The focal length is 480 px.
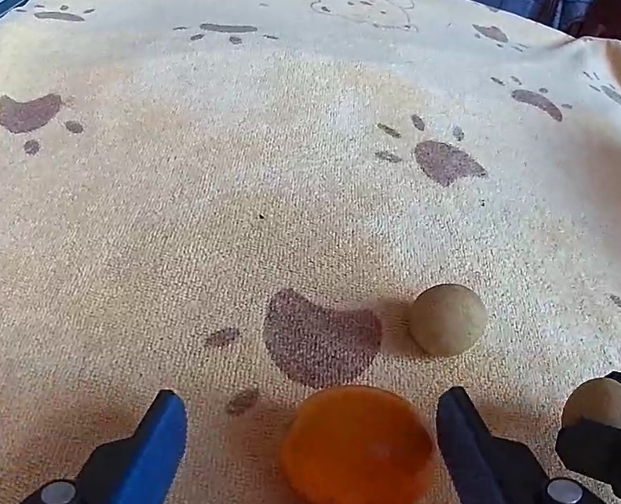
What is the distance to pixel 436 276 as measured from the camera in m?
0.199

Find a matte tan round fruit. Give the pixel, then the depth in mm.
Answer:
(448, 319), 161 mm

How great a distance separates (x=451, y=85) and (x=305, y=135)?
0.459 ft

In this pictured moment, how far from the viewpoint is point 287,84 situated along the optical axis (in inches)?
10.89

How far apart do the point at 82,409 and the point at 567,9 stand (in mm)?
1420

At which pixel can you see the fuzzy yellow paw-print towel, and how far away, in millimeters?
(237, 162), 225 millimeters

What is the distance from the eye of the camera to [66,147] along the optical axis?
21.3 centimetres

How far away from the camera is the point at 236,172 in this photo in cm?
22.0

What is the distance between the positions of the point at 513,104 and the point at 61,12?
37.1 centimetres

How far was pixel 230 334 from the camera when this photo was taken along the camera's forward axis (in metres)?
0.161

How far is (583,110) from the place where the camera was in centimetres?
35.7

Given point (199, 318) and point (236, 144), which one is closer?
point (199, 318)

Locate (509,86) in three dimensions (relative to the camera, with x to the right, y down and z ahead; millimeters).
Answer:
(159, -135, 351)

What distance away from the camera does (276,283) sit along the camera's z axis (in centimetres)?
18.0

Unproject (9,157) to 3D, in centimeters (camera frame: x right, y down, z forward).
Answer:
(-14.7, -4.8, 20.1)

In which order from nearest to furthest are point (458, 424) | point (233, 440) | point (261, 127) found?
point (458, 424) < point (233, 440) < point (261, 127)

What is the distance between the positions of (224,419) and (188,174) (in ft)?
0.387

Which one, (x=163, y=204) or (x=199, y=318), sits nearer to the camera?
(x=199, y=318)

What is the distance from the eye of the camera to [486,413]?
0.156m
